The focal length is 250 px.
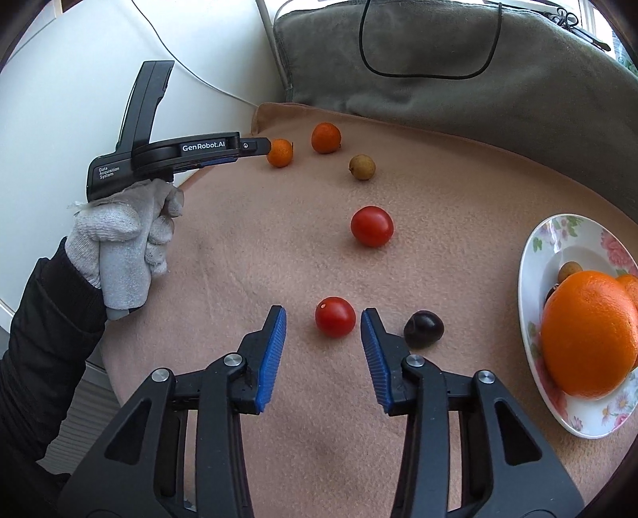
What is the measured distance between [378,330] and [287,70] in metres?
0.433

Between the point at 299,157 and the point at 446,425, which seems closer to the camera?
the point at 446,425

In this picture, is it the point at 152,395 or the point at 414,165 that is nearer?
the point at 152,395

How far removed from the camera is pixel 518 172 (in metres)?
0.198

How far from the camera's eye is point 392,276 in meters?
0.172

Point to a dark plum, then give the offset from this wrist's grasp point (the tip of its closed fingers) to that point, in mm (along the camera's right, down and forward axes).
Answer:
(423, 329), offset (57, 8, -3)

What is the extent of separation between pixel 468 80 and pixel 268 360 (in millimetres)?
302

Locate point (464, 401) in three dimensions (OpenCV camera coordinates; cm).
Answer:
(4.9, 5.1, 6.1)

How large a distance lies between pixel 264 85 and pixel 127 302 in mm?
397

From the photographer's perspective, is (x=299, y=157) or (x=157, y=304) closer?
(x=157, y=304)

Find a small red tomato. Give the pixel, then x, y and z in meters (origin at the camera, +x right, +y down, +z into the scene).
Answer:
(335, 322), at (0.008, 0.041, 0.139)

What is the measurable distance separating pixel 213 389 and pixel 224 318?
124 millimetres

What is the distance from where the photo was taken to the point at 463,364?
11.9 centimetres

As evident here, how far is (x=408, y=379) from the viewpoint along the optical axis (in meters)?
0.071

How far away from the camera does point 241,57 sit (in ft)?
0.970

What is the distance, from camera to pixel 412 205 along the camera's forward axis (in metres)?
0.210

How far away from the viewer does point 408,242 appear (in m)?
0.187

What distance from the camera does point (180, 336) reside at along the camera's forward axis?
171 mm

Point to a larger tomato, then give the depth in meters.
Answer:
[371,226], 0.179 meters

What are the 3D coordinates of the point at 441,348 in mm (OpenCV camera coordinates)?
(74, 60, 130)

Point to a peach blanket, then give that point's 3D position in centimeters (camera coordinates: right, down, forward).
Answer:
(246, 246), at (-6.9, -0.5, 22.1)

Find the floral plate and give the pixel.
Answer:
(566,235)
